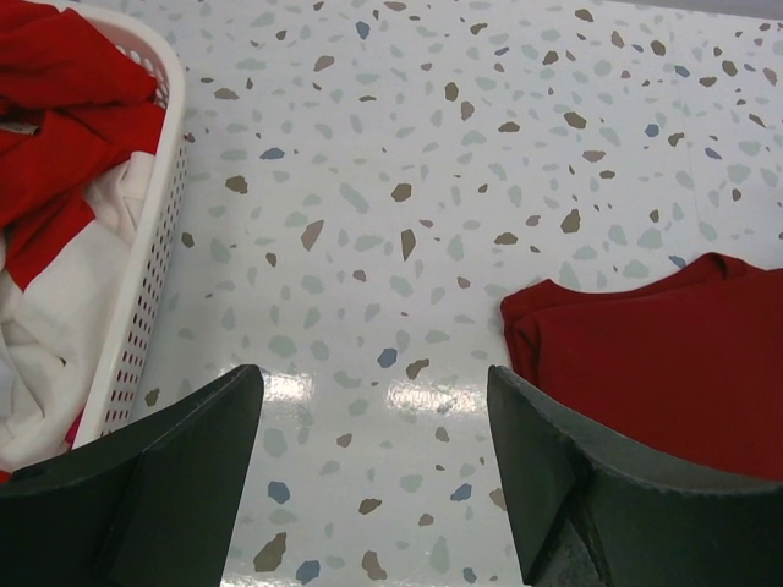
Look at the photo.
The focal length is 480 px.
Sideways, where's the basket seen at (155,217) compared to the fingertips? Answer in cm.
Left: 13.1 cm
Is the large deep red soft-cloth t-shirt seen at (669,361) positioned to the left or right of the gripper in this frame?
Right
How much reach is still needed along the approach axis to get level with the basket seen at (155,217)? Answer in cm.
13.7 cm
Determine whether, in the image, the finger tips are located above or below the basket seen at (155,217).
Below
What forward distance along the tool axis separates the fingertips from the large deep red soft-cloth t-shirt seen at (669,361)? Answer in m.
0.113 m
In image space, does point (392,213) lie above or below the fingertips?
Above
